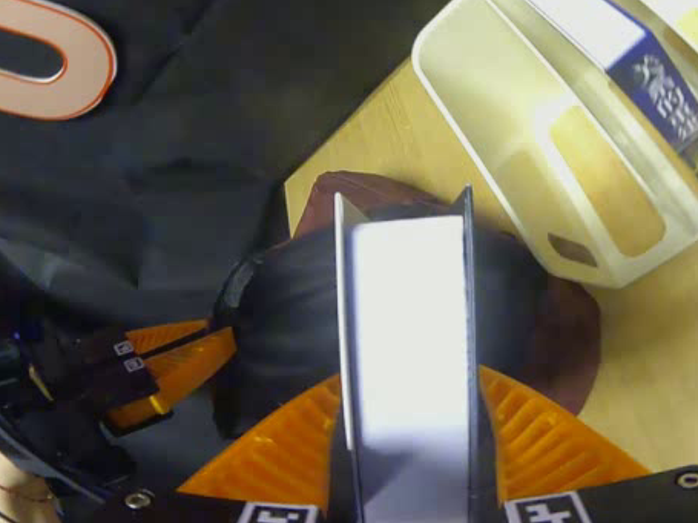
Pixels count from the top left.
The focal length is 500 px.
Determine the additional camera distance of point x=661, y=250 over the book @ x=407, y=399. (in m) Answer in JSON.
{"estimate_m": 0.260}
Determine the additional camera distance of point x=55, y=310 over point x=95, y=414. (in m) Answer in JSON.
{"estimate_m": 0.553}
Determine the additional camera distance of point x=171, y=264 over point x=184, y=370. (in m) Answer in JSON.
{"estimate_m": 0.562}
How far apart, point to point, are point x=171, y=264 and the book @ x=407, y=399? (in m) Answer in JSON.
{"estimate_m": 0.882}
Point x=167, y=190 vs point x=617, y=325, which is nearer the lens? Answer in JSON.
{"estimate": "point x=617, y=325"}
